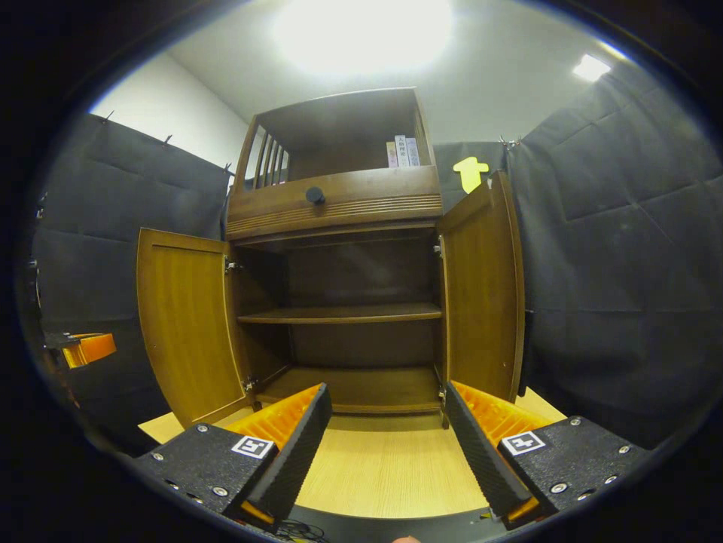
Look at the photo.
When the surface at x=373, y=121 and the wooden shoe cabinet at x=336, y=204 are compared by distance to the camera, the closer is the wooden shoe cabinet at x=336, y=204.
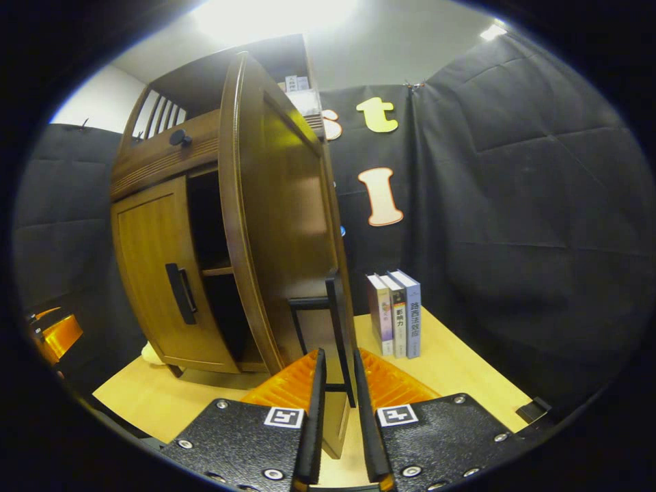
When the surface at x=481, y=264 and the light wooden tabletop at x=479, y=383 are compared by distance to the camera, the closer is the light wooden tabletop at x=479, y=383.
